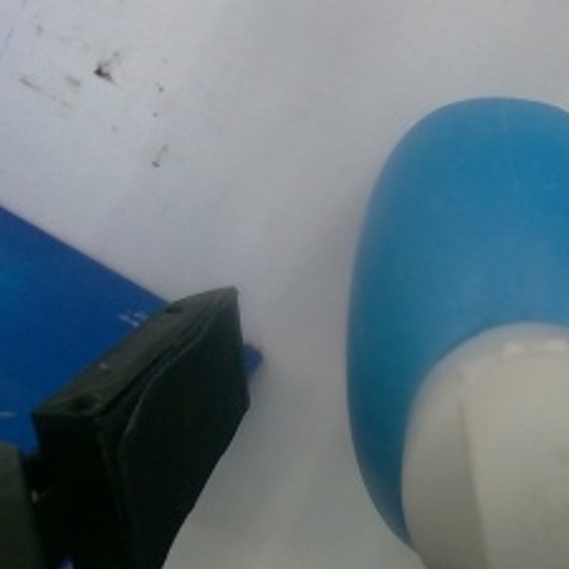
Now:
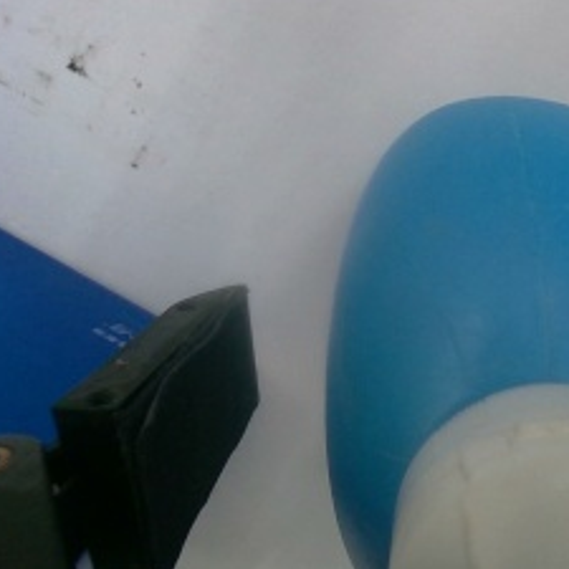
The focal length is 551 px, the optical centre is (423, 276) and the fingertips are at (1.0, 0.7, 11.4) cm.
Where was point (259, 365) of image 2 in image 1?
[271, 352]
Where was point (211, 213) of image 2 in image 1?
[225, 209]
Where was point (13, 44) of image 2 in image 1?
[45, 51]
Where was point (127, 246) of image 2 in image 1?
[147, 240]
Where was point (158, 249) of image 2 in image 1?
[175, 242]
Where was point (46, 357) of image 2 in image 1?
[78, 339]
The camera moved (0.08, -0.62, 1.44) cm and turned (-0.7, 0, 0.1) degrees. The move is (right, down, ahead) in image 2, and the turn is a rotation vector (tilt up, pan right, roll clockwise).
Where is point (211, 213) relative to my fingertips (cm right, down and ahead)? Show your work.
Same point in image 1: (225, 209)
Lens distortion: small
Without the rotation = (225, 209) rotated by (0.7, 0, -0.1) degrees = (225, 203)
Parallax in x = 225 − 211 = 14 px
Pixels from centre = 225 − 423 = -198 px
Depth = (focal length × move right − pixels from centre × move ahead) ÷ parallax = (551 × 0.08 − (-198) × 1.44) ÷ 14 = (44.08 − (-285.12)) ÷ 14 = 329.2 ÷ 14 = 23.5 cm
Right of the camera = (x − centre x) × depth ÷ focal length = (211 − 423) × 23.5 ÷ 551 = -9.0 cm
Down from the camera = (y − centre y) × depth ÷ focal length = (213 − 276) × 23.5 ÷ 551 = -2.7 cm
Offset = (right, down, depth) − fingertips = (-9.0, -2.7, 23.5) − (1.0, 0.7, 11.4) = (-10.0, -3.4, 12.1) cm
Would the fingertips close on that exact spot? no
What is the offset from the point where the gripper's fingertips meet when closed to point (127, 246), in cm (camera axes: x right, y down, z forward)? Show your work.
Same point in image 1: (147, 240)
Lens distortion: small
Without the rotation = (147, 240) rotated by (0.7, 0, -0.1) degrees = (147, 234)
Parallax in x = 147 − 127 = 20 px
Pixels from centre = 147 − 423 = -276 px
Depth = (focal length × move right − pixels from centre × move ahead) ÷ parallax = (551 × 0.08 − (-276) × 1.44) ÷ 20 = (44.08 − (-397.44)) ÷ 20 = 441.52 ÷ 20 = 22.1 cm
Right of the camera = (x − centre x) × depth ÷ focal length = (127 − 423) × 22.1 ÷ 551 = -11.9 cm
Down from the camera = (y − centre y) × depth ÷ focal length = (246 − 276) × 22.1 ÷ 551 = -1.2 cm
Offset = (right, down, depth) − fingertips = (-11.9, -1.2, 22.1) − (1.0, 0.7, 11.4) = (-12.9, -1.9, 10.7) cm
Would the fingertips close on that exact spot? no
